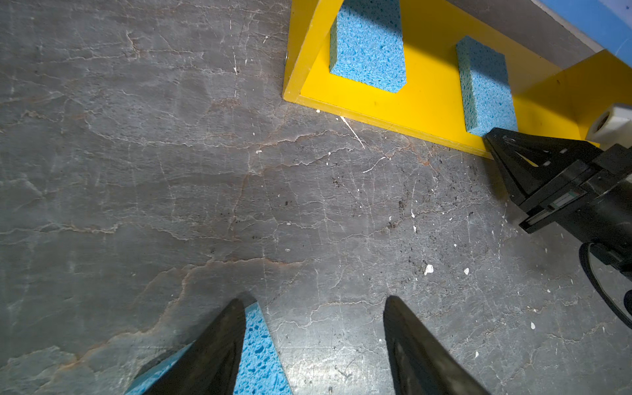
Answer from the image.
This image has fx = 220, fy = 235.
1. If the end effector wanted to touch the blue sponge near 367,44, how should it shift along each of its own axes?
right: 4.9 centimetres / up: 10.8 centimetres / forward: 18.0 centimetres
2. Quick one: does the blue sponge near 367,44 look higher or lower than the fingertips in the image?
higher
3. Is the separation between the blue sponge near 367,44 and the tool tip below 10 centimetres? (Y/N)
N
